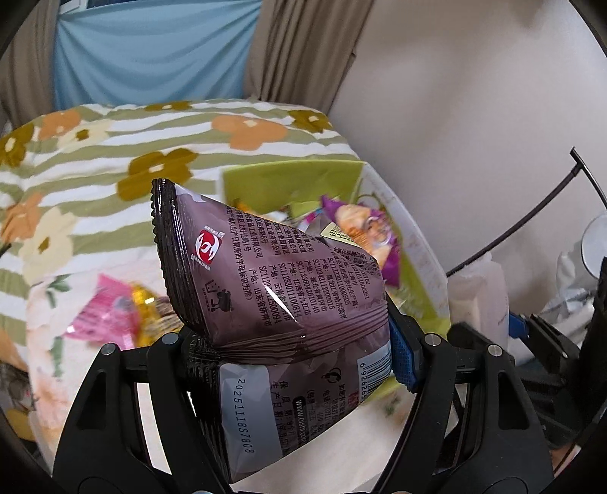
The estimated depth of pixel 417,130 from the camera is 78.5 cm.
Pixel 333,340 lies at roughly 6.9 cm from the camera.
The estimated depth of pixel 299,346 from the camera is 6.5 cm.
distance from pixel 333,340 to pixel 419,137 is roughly 93.8 cm
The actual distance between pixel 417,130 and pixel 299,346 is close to 95.9 cm.
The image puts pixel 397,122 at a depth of 86.7 cm.
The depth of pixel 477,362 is 6.1 cm.
